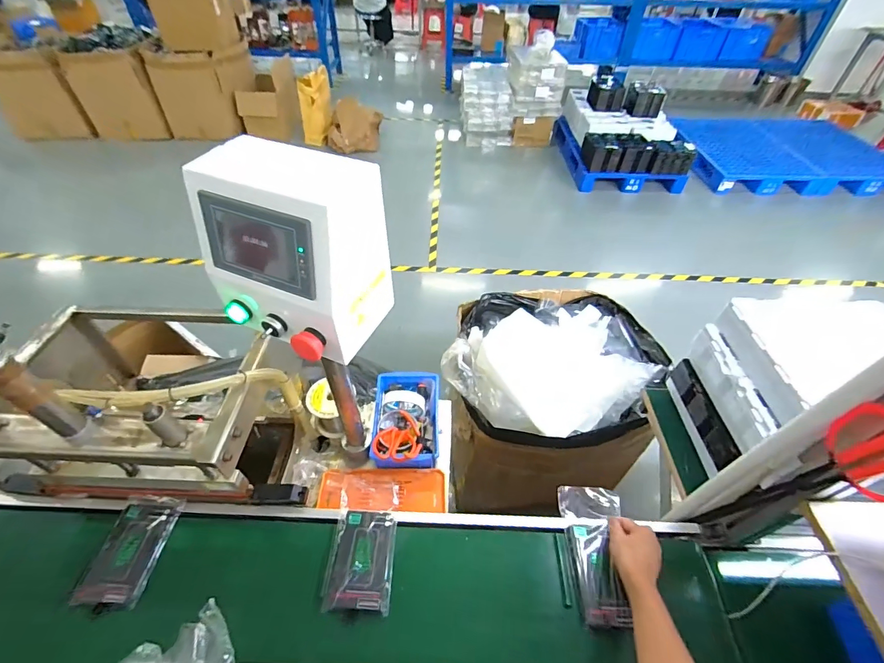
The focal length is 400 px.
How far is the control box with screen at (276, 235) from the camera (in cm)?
47.4
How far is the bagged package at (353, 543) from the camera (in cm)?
65.0
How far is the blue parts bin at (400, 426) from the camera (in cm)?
84.4
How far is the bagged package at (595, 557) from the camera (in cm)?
61.9
